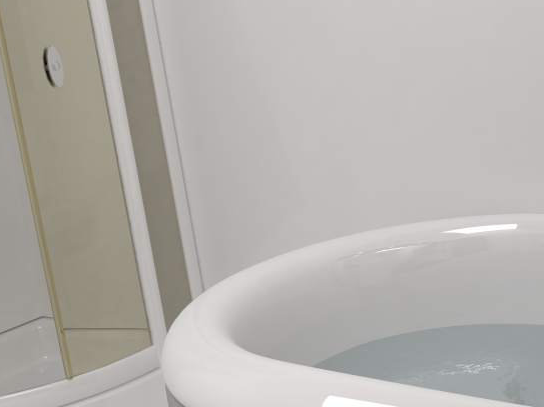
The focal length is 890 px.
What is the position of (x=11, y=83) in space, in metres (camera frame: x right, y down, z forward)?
(-0.65, -0.30, 2.28)

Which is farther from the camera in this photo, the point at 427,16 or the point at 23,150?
the point at 23,150

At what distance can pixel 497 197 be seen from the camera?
2048mm

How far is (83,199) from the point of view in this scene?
2410 mm

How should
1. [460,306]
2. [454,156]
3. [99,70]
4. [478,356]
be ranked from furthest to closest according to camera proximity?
[99,70] → [454,156] → [460,306] → [478,356]

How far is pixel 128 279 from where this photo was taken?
2.52 m

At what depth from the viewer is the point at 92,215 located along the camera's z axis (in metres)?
2.43

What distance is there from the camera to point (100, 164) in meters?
2.44

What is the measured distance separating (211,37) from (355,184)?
604mm

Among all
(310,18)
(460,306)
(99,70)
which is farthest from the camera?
(99,70)

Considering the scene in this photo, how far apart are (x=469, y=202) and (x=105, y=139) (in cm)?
100

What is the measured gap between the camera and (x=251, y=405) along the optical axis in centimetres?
122

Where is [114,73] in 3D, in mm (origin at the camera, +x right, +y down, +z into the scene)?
(-426, -355, 2446)

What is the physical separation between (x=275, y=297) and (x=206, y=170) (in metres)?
0.93

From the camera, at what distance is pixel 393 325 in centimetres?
194

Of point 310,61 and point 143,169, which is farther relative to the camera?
point 143,169

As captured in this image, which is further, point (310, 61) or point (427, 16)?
point (310, 61)

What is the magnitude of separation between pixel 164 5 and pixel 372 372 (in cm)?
134

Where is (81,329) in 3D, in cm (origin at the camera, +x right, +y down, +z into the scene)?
(-50, 33, 243)

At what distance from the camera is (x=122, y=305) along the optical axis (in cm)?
250

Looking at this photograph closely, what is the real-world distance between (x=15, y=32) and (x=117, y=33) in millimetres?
303

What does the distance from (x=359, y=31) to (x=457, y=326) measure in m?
0.77

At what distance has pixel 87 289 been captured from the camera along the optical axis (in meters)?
2.43
